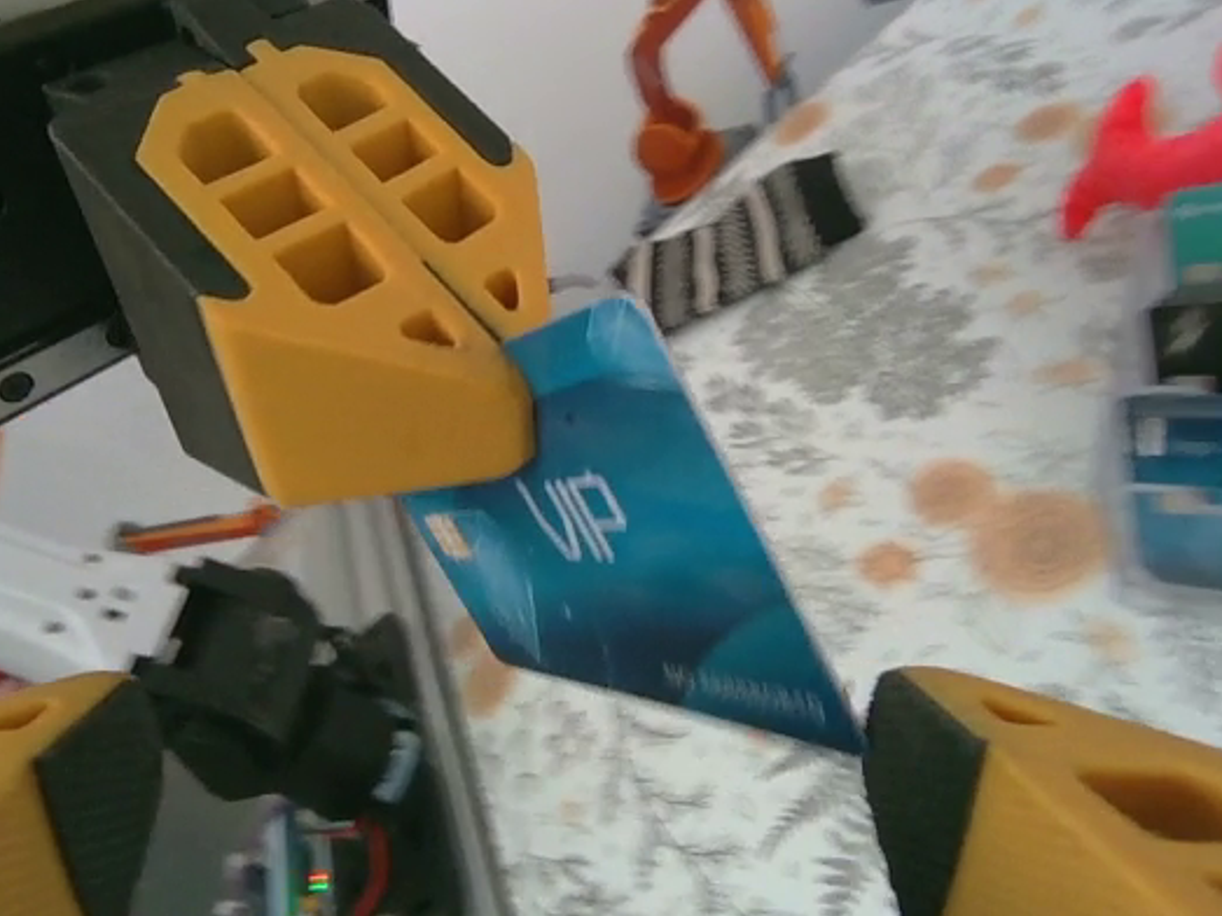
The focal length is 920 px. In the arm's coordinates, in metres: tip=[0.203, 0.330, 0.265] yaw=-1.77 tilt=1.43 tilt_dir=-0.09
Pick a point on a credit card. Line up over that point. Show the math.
Credit card: at (648, 571)
Spot straight below the gripper: below the image
Offset right in the image ≈ 0.012 m
Offset up in the image ≈ 0.020 m
Image right, in the arm's axes = (cos(yaw), sin(yaw)) = (cos(-1.77), sin(-1.77)) = (-0.198, -0.980)
Image up, in the arm's axes = (-sin(yaw), cos(yaw)) = (0.980, -0.198)
Move = offset right * image right + offset up * image up = 0.012 * (-0.198, -0.980) + 0.020 * (0.980, -0.198) = (0.017, -0.016) m
New position = tip + move = (0.203, 0.330) + (0.017, -0.016) = (0.220, 0.314) m
Length of the move = sqrt(0.017^2 + (-0.016)^2) = 0.023 m
Already lined up (within 0.02 m)? 0.023 >= 0.02, so no
